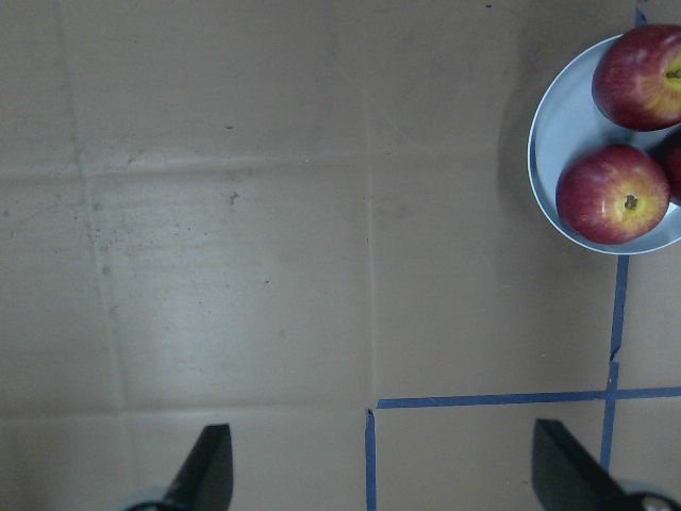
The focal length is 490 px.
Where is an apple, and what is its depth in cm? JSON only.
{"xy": [613, 192], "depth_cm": 36.9}
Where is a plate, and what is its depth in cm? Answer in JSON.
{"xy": [570, 127], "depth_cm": 42.0}
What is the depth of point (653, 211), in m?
0.370
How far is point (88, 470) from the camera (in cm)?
49.3
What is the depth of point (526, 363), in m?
0.472
